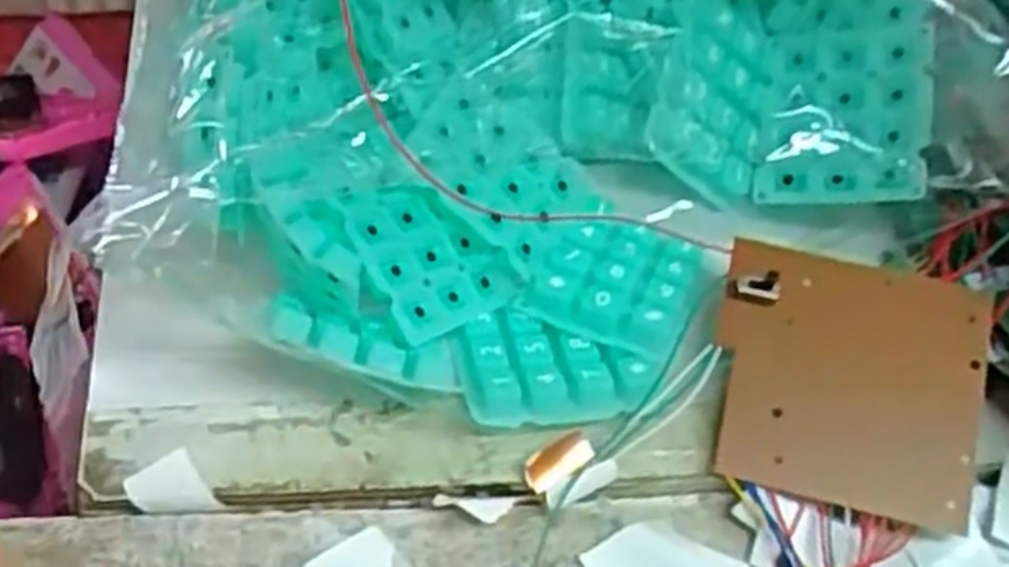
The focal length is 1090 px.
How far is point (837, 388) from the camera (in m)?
0.309
